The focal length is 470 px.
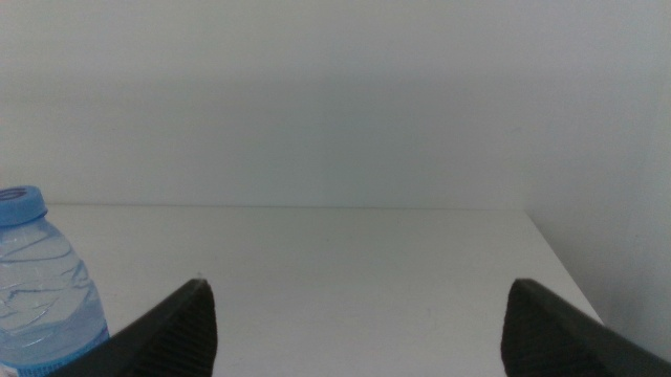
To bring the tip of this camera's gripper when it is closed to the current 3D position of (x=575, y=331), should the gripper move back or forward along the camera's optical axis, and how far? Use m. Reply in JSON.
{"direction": "back", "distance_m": 0.029}

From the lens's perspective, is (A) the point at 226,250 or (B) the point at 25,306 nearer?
(B) the point at 25,306

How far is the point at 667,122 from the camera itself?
0.579 metres

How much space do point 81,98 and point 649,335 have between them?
80.9 centimetres

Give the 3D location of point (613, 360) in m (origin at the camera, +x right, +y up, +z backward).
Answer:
(0.046, -0.029, -0.079)

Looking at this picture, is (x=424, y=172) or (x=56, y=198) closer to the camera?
(x=424, y=172)

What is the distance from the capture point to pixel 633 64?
0.573 meters

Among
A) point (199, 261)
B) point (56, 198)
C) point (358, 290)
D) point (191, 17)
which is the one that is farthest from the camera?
point (56, 198)

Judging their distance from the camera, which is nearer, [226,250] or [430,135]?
[226,250]

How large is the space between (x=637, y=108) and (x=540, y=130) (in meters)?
0.117

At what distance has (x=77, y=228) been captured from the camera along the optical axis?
0.610 metres

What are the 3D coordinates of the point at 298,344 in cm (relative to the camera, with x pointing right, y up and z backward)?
(-3.2, -13.2, -40.1)

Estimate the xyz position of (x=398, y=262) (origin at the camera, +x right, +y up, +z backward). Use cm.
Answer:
(7.0, -8.3, -52.5)

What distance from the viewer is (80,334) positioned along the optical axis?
28.7cm

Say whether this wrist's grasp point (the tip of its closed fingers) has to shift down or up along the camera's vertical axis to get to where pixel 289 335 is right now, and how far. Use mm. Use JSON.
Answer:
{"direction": "down", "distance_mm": 96}

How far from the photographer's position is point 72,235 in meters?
0.593

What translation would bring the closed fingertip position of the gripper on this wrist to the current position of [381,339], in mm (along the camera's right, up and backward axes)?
(32, -99, -288)

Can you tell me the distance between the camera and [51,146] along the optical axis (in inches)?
26.30

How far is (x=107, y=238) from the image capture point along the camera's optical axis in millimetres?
583

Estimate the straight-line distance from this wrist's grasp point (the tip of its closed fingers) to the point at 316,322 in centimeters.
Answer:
32.3

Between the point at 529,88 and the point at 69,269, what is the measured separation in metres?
0.534

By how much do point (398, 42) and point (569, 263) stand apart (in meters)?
0.398

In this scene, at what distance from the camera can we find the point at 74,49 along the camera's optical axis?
24.12 inches

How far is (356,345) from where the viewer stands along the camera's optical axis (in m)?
0.400

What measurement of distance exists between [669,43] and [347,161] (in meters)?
0.412

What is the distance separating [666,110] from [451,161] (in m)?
0.261

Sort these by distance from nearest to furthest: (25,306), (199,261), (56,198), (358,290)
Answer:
(25,306) → (358,290) → (199,261) → (56,198)
